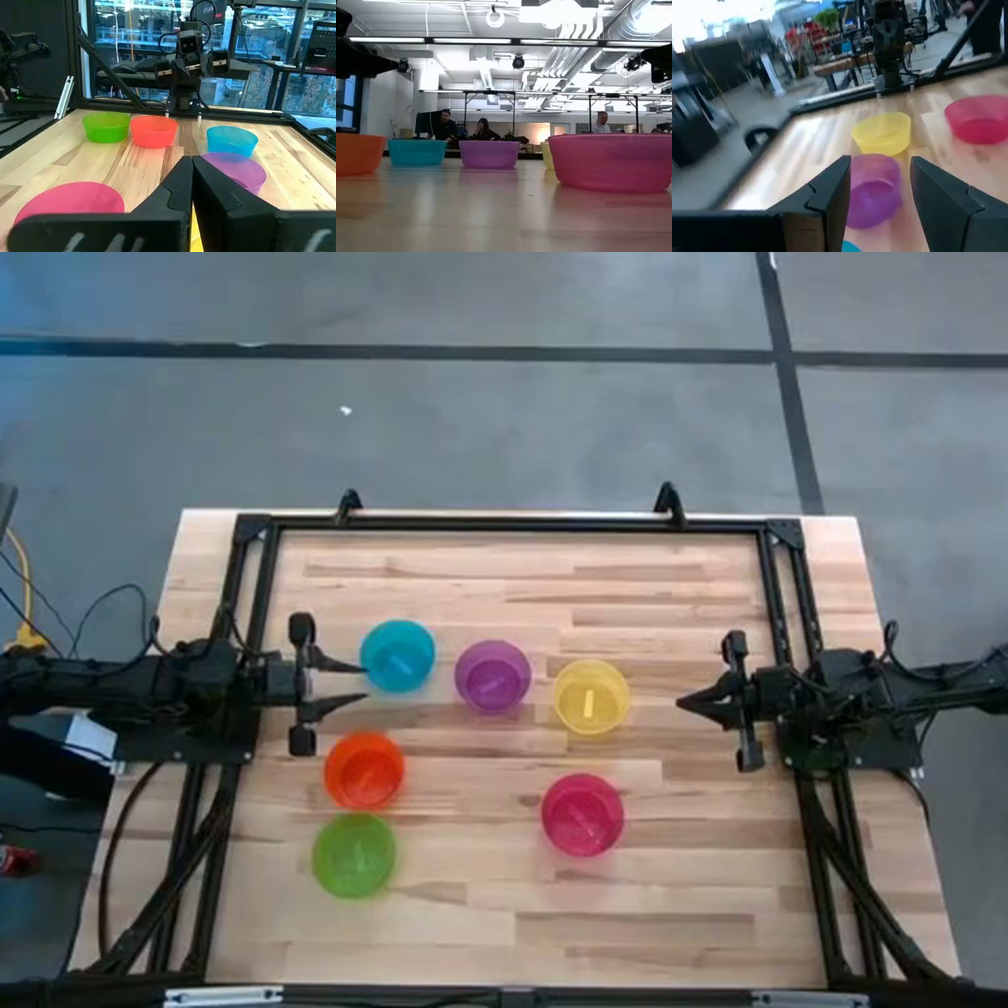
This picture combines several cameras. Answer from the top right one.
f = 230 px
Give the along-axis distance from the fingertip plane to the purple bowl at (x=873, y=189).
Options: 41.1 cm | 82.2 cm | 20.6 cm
20.6 cm
